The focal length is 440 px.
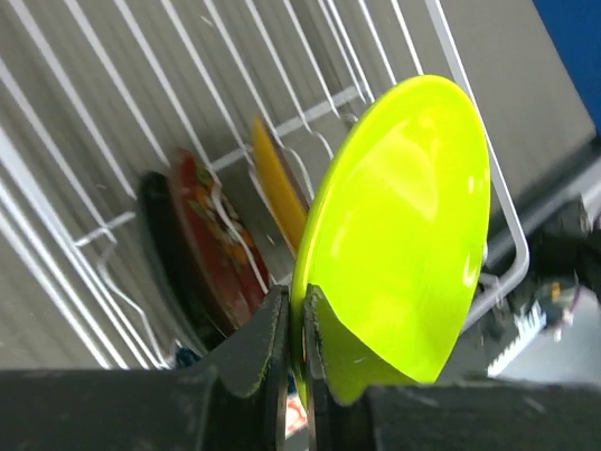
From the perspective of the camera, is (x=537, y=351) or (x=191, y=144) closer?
(x=191, y=144)

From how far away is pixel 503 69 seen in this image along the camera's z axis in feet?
1.641

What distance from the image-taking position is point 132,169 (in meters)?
0.328

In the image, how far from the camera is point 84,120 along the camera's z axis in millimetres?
312

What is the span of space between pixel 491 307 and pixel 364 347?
1.525 ft

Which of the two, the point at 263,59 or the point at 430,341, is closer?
the point at 430,341

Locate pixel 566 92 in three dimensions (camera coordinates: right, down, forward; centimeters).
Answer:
(33.4, -16.7, 55.3)

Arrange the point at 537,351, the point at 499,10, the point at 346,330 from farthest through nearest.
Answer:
1. the point at 537,351
2. the point at 499,10
3. the point at 346,330

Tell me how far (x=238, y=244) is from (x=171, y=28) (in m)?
0.178

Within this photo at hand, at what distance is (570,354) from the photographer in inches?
22.98

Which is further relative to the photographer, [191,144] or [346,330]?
[191,144]

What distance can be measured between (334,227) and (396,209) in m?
0.041

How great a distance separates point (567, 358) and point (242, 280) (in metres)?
0.520

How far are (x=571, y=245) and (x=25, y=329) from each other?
525 mm

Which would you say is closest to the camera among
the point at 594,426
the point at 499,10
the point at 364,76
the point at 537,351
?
the point at 594,426

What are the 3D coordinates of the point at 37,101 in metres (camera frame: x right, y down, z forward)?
(-0.182, -0.086, 0.299)

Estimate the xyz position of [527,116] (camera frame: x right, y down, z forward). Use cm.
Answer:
(26.9, -12.8, 52.2)

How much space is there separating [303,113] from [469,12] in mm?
235

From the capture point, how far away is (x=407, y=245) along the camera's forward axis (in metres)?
0.207

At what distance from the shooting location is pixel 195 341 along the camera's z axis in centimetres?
22.3

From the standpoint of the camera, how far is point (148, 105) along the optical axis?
331 millimetres

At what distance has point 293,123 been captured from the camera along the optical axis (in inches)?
15.20

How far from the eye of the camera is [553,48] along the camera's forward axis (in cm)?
53.8
